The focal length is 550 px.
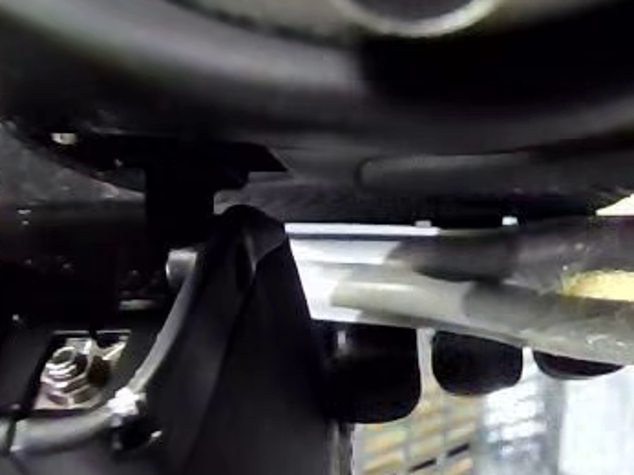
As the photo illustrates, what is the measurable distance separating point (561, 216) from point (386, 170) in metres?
0.044

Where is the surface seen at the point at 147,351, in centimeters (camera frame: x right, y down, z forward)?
(-2.1, 1.4, 6.8)

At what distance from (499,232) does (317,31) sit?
0.061 m

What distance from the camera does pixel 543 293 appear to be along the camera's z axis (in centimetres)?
9.0

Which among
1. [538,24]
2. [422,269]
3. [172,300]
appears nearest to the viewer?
[538,24]

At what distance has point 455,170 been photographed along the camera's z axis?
0.222 feet

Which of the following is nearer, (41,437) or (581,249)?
(41,437)

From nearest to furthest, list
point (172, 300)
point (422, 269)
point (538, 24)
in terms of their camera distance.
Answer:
1. point (538, 24)
2. point (172, 300)
3. point (422, 269)

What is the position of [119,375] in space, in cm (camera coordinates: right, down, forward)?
(-2.3, 1.6, 6.5)

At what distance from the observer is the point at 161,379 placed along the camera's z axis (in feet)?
0.201

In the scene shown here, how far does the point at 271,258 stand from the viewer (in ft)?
0.265

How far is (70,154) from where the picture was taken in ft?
0.229

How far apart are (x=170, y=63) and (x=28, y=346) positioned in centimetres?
4.3

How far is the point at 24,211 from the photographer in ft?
0.239

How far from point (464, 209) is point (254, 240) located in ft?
0.126

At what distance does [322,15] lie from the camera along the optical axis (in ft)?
0.164

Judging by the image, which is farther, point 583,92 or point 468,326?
point 468,326

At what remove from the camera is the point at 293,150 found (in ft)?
0.211

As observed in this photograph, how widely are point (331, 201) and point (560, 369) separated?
62 mm

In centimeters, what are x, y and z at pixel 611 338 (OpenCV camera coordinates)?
(4.5, 1.6, 8.1)

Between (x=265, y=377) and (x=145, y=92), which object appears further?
(x=265, y=377)

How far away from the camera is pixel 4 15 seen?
2.12 inches

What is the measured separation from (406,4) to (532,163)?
0.026m
